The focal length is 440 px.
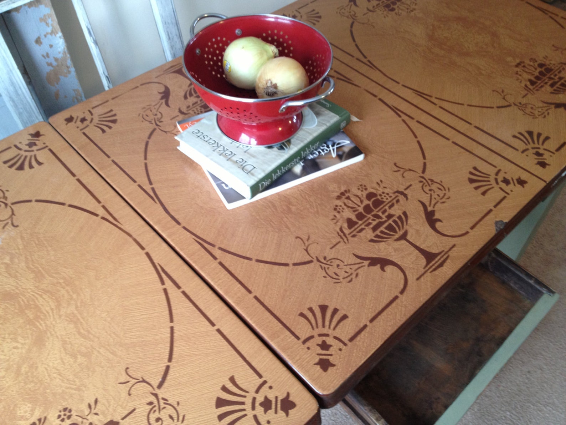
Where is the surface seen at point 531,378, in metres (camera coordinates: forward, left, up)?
(1.25, -0.70, -0.47)

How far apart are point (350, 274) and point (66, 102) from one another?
884mm

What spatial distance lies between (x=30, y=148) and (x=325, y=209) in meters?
0.58

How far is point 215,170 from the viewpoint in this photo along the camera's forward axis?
782 millimetres

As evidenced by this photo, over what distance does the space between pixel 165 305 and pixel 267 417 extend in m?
0.22

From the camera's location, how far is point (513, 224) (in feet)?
2.48

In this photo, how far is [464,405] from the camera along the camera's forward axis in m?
0.77

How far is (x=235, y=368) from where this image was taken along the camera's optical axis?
1.93 feet

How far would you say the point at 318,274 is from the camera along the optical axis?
2.22 feet

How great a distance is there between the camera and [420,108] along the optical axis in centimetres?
92

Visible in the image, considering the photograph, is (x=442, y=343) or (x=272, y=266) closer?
(x=272, y=266)

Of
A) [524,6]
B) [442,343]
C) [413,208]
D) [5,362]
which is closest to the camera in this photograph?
[5,362]

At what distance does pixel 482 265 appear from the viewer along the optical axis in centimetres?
104

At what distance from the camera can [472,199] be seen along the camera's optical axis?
77 cm

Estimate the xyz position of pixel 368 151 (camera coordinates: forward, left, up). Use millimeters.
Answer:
(844, -162, 116)

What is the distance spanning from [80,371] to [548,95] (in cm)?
103

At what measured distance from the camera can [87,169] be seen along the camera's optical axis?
0.82 meters

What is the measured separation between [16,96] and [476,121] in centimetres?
103

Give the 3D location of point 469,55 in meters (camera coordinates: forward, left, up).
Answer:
(1.05, -0.44, 0.37)

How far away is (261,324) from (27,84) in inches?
32.8

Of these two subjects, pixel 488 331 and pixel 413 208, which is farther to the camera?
pixel 488 331

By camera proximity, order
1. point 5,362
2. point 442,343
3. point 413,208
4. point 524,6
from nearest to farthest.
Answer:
point 5,362, point 413,208, point 442,343, point 524,6

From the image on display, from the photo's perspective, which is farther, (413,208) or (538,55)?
(538,55)
